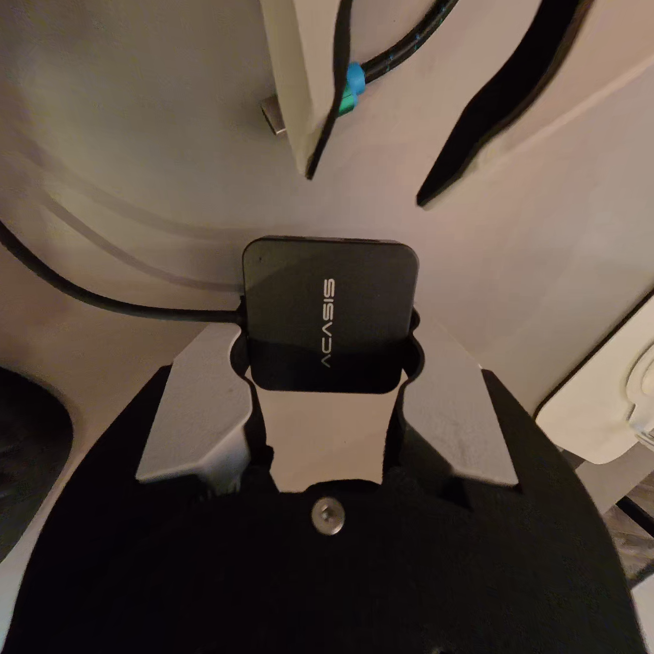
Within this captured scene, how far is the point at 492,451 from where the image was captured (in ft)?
0.212

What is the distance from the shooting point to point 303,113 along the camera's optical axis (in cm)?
5.8

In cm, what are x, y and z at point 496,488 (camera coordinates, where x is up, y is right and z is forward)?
(-3.4, 3.6, 5.8)

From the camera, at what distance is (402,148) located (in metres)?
0.136

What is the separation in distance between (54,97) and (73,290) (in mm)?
73

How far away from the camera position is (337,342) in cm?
10.4

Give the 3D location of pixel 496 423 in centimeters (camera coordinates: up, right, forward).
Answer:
(-2.5, 4.4, 7.1)

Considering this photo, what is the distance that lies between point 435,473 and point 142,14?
17.8 cm

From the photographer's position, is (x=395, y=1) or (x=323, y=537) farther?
(x=395, y=1)

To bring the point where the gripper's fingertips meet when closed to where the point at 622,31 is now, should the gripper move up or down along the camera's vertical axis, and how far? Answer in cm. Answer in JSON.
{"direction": "up", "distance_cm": 2.9}

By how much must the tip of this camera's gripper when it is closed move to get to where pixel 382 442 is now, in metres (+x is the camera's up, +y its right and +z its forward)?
(-0.108, 0.044, 0.069)

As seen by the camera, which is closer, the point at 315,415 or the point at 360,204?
the point at 360,204

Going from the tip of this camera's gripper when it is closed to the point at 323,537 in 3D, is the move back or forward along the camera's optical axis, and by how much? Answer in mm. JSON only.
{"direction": "back", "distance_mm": 106}

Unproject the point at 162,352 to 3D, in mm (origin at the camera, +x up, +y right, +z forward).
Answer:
(-14, -92, 154)

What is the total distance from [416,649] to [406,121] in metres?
0.172

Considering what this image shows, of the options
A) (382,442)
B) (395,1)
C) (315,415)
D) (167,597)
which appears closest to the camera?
(167,597)

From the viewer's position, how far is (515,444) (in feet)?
0.218

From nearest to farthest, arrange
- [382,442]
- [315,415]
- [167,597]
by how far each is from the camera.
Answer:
1. [167,597]
2. [315,415]
3. [382,442]

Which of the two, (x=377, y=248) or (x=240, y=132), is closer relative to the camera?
(x=377, y=248)

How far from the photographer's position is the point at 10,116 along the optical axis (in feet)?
0.339

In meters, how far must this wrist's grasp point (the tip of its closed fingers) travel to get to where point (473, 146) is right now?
0.101

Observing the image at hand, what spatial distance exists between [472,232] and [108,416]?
0.791ft

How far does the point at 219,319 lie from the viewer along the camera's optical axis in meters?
0.108

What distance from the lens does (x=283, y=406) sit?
0.612 ft

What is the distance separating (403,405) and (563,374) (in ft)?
0.781

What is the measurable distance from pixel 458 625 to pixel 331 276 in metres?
0.083

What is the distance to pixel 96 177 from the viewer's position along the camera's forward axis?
0.381ft
